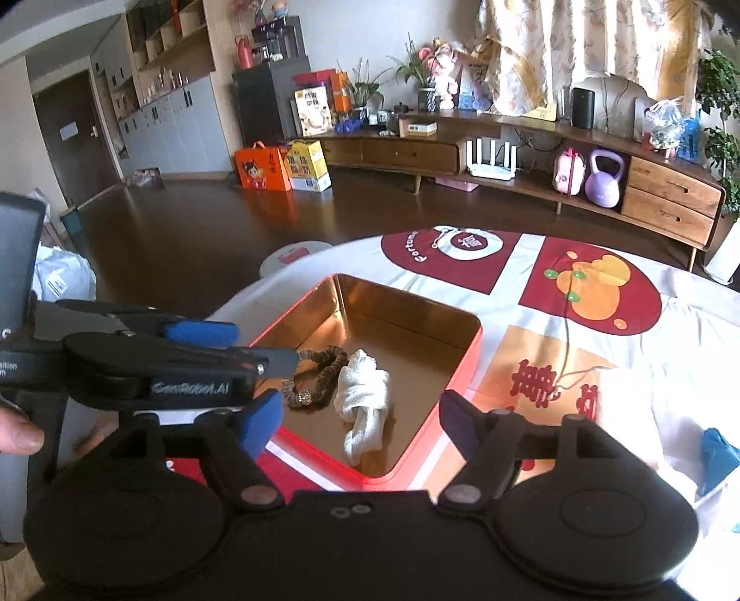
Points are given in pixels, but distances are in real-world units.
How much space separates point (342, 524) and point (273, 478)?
265 mm

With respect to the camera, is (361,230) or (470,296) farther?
(361,230)

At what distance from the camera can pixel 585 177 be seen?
1.302 m

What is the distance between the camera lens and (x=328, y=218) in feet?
5.907

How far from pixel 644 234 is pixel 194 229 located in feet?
8.608

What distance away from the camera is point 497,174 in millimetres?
1579

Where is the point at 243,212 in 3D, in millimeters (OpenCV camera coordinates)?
(-758, -658, 2052)

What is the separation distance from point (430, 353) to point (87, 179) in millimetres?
5481

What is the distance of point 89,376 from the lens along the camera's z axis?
3.84 inches

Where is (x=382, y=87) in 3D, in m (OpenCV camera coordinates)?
(0.122, -1.428, 1.821)

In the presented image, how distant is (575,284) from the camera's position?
0.419 metres

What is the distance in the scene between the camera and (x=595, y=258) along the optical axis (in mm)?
462

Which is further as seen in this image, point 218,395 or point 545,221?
point 545,221

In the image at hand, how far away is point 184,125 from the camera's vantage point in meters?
2.586

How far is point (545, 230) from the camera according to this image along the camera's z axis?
143.2 cm

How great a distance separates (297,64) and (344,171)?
863 mm

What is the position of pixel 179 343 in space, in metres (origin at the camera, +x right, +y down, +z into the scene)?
(-0.084, 0.013, 0.143)

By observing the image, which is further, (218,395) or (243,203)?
(243,203)

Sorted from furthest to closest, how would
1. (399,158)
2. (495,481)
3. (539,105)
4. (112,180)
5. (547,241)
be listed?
(112,180)
(399,158)
(539,105)
(547,241)
(495,481)

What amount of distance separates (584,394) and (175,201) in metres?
3.172

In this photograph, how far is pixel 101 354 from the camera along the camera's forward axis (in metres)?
0.104

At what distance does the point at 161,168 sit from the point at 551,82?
12.758 feet

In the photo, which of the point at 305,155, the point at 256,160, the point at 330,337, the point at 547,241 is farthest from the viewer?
the point at 256,160
